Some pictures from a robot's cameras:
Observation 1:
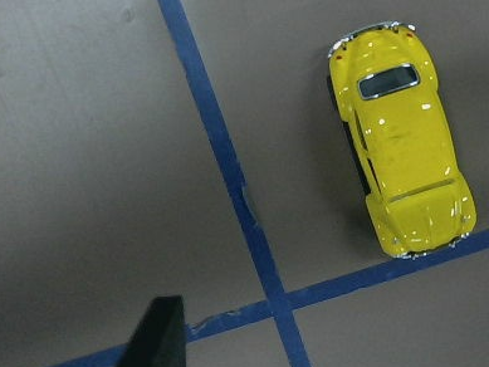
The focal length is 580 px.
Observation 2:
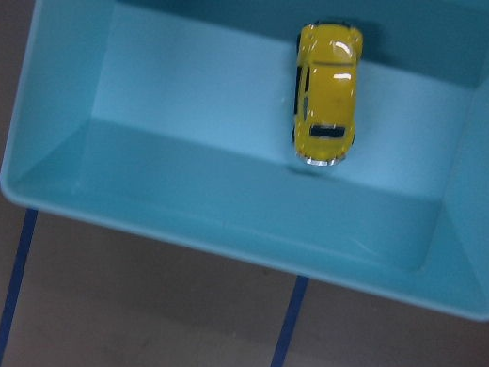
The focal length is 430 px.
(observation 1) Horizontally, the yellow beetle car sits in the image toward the right.
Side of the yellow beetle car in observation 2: right.
